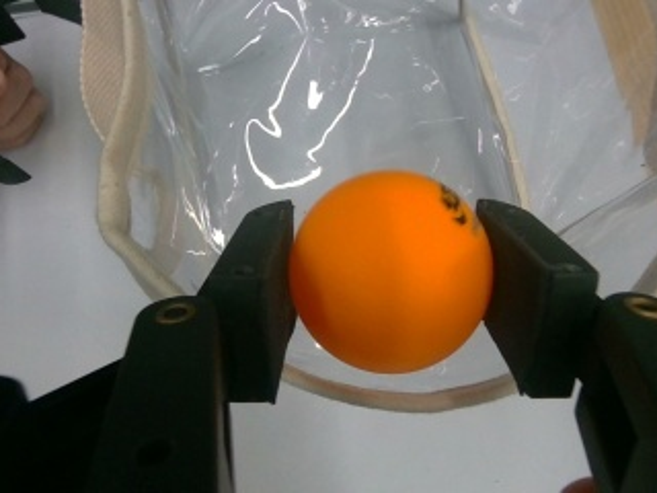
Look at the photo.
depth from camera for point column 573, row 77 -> 34.4 centimeters
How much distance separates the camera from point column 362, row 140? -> 33.8 centimeters
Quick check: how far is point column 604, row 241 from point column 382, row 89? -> 20.1 centimeters
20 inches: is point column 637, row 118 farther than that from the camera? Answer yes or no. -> No
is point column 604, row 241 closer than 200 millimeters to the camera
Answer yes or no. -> No
